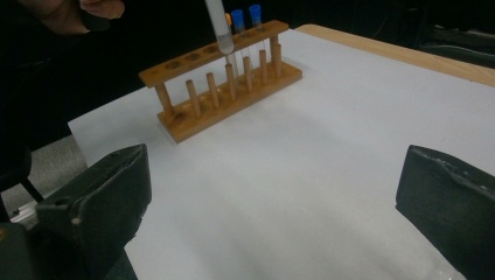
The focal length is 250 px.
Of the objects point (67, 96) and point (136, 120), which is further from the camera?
point (67, 96)

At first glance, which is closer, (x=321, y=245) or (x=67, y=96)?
(x=321, y=245)

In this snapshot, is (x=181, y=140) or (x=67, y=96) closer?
(x=181, y=140)

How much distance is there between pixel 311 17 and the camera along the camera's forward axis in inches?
50.02

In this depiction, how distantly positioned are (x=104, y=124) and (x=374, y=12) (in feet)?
4.95

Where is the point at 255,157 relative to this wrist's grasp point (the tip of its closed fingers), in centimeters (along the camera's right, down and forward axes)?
(0.1, 1.6, 20.3)

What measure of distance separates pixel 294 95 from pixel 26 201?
135.2 centimetres

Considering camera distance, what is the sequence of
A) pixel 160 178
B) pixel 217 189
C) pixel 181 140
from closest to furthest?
pixel 217 189
pixel 160 178
pixel 181 140

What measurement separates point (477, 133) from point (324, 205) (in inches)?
8.51

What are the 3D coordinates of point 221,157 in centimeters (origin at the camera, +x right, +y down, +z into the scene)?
(-3.3, 2.2, 32.3)

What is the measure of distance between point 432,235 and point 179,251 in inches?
8.52

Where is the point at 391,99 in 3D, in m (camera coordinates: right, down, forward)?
(0.211, -0.058, 0.368)

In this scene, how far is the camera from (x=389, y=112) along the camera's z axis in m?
0.35

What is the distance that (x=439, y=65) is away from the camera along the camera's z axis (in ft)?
1.48

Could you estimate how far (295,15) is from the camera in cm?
121.5

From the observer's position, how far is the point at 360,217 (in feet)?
0.80

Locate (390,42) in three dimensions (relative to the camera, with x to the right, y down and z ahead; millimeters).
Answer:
(837, -567, 1470)

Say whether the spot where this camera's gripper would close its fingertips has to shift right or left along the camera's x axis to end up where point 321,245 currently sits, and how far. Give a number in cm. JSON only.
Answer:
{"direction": "right", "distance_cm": 5.8}

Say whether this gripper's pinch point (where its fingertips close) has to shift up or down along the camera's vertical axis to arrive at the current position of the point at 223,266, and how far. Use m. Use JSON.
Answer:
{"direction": "down", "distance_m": 0.106}

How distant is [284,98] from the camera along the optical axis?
0.40 m

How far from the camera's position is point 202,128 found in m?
0.36

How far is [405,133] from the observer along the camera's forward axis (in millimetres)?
315

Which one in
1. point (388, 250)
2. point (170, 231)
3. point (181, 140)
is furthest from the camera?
point (181, 140)

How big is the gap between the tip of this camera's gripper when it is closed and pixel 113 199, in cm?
6.4

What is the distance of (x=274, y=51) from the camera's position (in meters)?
0.41

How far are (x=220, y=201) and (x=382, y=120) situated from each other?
238mm

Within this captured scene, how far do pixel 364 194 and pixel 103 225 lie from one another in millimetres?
255
